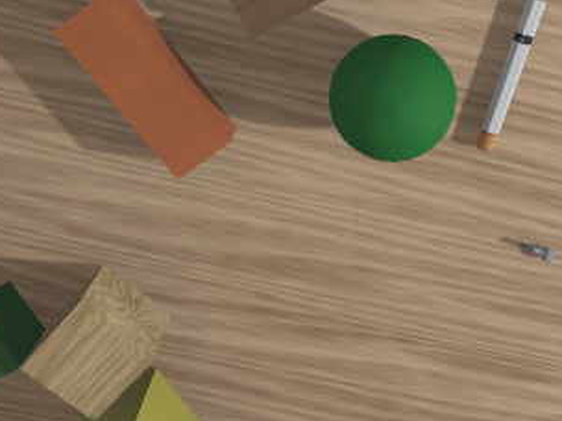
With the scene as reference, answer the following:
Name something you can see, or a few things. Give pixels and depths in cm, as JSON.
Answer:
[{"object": "pencil", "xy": [514, 61], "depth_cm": 32.2}, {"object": "ball", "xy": [392, 98], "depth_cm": 28.6}, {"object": "bolt", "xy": [544, 253], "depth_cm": 35.9}]

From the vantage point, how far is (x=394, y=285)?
1.232ft

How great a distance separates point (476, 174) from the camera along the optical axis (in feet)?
1.153

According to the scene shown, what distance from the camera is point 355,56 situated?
298mm

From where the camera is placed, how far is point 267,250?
0.373 meters
